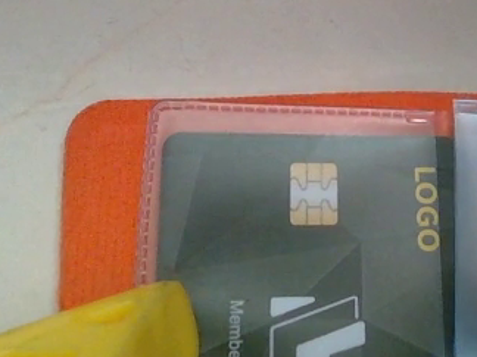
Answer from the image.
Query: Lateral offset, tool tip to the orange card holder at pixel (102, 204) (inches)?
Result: The left/right gap between the gripper fingers and the orange card holder at pixel (102, 204) measures 1.6in left.
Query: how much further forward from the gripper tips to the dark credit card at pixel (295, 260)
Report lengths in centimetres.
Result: The forward distance from the fingertips along the gripper's pointing direction to the dark credit card at pixel (295, 260) is 1.0cm.
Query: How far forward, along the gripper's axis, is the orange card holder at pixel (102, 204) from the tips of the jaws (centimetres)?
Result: The fingertips would draw even with the orange card holder at pixel (102, 204) after a forward move of 1.1cm.
